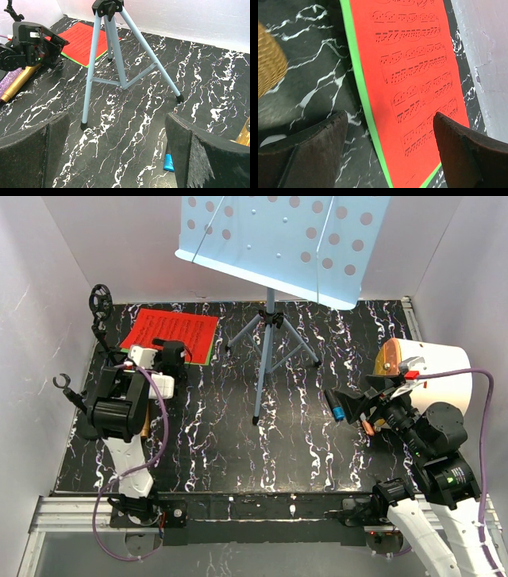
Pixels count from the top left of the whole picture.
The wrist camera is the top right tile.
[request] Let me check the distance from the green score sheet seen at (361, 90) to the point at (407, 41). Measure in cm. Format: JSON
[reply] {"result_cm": 9.8}
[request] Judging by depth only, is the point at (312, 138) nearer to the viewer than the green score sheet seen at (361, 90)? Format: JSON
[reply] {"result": true}
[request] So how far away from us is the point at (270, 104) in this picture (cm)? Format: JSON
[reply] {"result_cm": 11.9}
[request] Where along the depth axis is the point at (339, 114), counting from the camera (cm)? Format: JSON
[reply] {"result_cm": 13.7}
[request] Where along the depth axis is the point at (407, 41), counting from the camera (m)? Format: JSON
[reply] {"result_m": 0.215}
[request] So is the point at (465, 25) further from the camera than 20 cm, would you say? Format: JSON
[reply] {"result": true}
